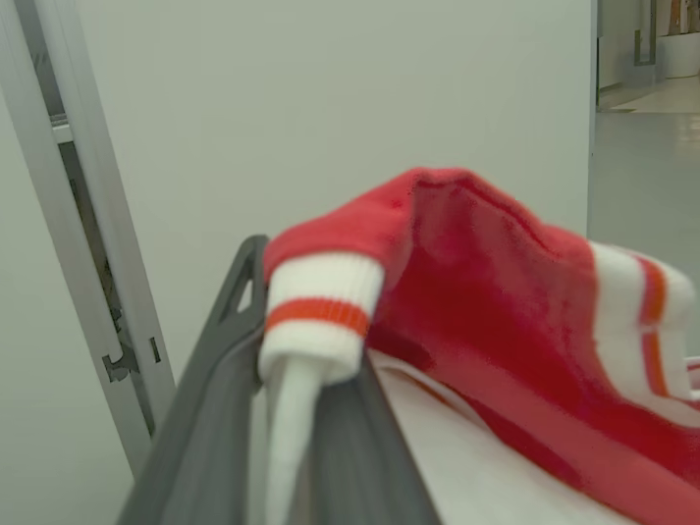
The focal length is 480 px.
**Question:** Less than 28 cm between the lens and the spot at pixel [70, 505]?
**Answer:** No.

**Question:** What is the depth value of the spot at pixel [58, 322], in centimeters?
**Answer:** 47.2

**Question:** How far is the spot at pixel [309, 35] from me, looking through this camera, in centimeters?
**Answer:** 56.4

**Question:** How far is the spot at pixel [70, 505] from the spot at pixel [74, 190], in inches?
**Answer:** 14.7

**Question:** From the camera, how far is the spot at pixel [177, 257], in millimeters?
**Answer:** 538

